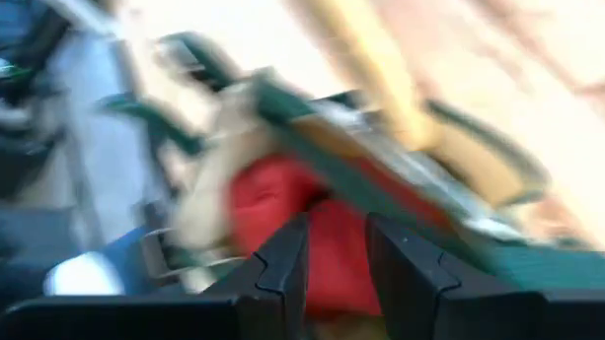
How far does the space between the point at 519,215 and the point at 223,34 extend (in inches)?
12.62

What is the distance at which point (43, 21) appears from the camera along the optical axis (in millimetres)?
521

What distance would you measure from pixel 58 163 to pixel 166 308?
271.3 cm

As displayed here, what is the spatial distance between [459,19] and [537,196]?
134 millimetres

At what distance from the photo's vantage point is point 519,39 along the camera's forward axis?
20.4cm

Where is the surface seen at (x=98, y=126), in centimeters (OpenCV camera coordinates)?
(-126.0, -26.8, 199.3)

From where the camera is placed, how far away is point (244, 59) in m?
0.326

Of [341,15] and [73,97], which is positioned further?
[73,97]

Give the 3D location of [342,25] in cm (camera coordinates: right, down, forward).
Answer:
(3.5, -12.5, 27.3)

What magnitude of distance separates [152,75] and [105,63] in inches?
4.83

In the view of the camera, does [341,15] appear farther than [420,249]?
Yes

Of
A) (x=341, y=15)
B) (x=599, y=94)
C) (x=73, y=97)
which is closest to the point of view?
(x=599, y=94)

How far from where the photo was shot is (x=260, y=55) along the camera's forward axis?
0.316 m

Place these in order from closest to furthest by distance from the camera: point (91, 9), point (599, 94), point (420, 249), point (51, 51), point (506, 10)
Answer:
point (420, 249) → point (599, 94) → point (506, 10) → point (91, 9) → point (51, 51)

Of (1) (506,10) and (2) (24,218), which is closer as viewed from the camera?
(1) (506,10)

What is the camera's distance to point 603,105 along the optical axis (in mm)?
179

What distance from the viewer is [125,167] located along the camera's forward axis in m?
1.798

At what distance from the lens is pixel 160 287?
28.5 cm

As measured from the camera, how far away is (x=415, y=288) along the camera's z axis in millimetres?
66

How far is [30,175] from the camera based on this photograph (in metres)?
2.285

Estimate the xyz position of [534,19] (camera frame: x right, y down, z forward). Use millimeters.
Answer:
(152, -99, 201)

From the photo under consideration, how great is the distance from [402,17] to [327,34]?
0.066 m

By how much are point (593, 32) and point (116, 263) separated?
0.691 meters
